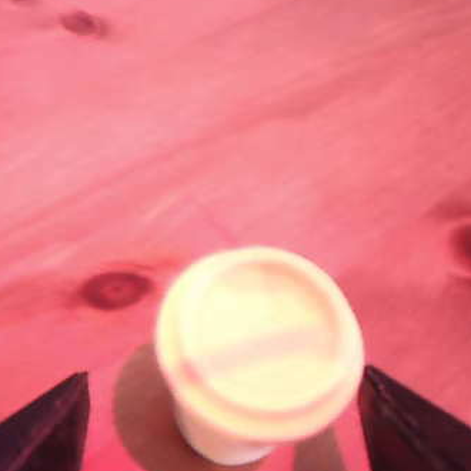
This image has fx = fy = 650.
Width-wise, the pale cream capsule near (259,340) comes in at 0.034 m.
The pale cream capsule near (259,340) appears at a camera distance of 0.108 m.
